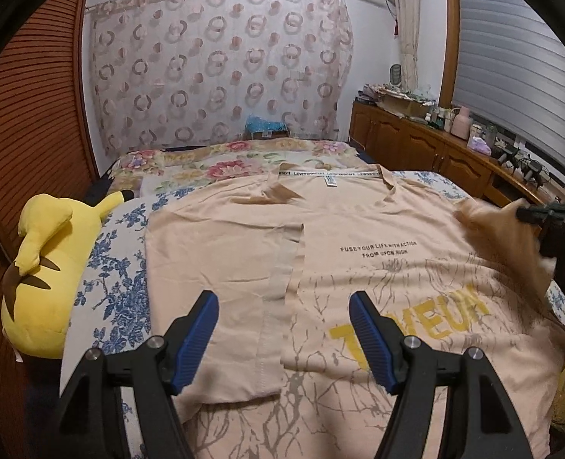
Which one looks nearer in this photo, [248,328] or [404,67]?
[248,328]

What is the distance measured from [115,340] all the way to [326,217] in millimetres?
269

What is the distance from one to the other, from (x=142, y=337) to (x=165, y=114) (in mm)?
2002

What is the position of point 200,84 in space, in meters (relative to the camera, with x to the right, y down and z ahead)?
(-0.669, -1.186, 1.575)

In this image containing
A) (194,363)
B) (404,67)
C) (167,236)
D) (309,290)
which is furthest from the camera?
(404,67)

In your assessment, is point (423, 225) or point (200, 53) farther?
point (200, 53)

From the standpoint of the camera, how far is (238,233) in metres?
0.257

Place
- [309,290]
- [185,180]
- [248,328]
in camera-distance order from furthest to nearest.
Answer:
[185,180], [309,290], [248,328]

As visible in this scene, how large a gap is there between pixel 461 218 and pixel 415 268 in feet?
0.562

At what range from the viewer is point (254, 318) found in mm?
175

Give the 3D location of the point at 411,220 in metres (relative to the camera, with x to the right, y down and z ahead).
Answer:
(0.180, -0.013, 0.296)

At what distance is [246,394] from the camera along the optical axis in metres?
0.123

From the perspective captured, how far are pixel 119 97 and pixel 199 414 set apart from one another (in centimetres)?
218.7

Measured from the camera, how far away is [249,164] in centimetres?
112.9

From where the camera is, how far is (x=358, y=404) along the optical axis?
122mm

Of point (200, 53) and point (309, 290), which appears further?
point (200, 53)

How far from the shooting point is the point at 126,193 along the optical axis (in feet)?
1.903

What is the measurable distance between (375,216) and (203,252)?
222 millimetres

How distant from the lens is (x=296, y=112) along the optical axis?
6.356ft

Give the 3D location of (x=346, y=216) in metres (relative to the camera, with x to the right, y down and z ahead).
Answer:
(0.082, -0.017, 0.297)

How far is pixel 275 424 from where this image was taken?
11.2 centimetres

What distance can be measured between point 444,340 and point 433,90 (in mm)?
2197

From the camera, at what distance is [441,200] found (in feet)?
1.145
